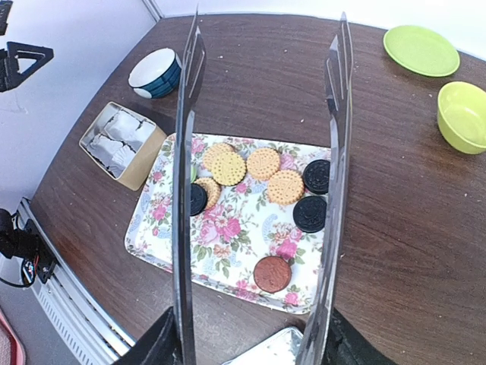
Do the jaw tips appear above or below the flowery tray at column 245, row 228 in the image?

below

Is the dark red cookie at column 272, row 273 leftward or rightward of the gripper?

right

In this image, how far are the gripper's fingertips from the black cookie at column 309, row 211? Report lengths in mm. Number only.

228

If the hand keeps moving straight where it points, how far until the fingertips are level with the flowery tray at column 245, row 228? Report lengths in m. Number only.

0.218

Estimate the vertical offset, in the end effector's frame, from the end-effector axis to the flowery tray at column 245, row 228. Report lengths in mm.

down: 104

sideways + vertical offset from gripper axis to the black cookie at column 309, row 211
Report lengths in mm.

right: 74, down: 70

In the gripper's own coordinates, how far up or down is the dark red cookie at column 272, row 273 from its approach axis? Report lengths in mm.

down: 125

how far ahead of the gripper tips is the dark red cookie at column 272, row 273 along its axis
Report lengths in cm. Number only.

15.5

